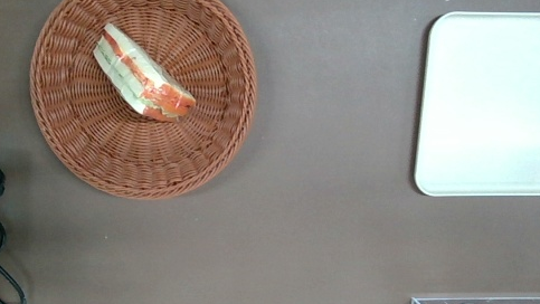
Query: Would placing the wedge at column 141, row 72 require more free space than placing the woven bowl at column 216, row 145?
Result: No.
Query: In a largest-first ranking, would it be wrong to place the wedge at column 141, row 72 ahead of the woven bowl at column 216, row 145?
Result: Yes.
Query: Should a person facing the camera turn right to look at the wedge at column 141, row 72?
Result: Yes.
